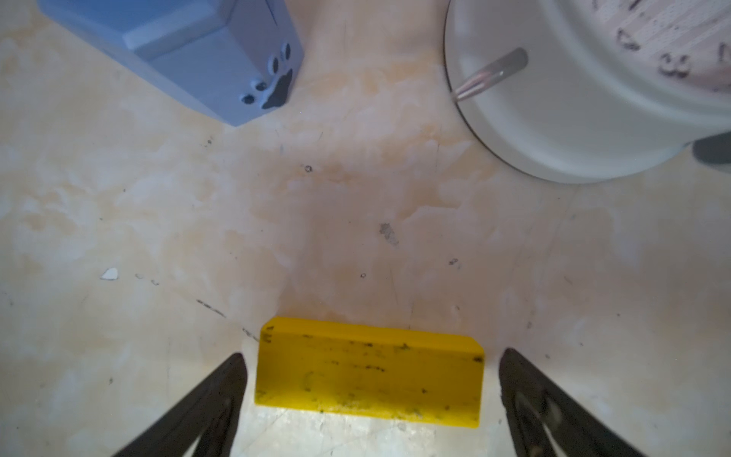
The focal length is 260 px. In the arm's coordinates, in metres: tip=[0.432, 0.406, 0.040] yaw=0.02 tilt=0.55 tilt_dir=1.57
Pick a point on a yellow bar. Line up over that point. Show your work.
Yellow bar: pixel (368, 376)
Where the gripper would land: (368, 363)
Error right in the picture ≈ 0.000 m
Error up in the picture ≈ -0.005 m
Picture right, in the arm's axes = (cos(yaw), sin(yaw)) = (cos(0.02), sin(0.02)) = (1.000, 0.020)
Picture up, in the arm's axes = (-sin(yaw), cos(yaw)) = (-0.020, 1.000)
Move = error right × picture right + error up × picture up = 0.000 × (1.000, 0.020) + (-0.005) × (-0.020, 1.000) = (0.000, -0.005) m
Target = tip + move = (0.432, 0.406) + (0.000, -0.005) = (0.432, 0.401) m
Length of the move = √(0.000² + (-0.005)²) = 0.005 m
Lined up to begin with (within 0.02 m)? 0.005 < 0.02, so yes
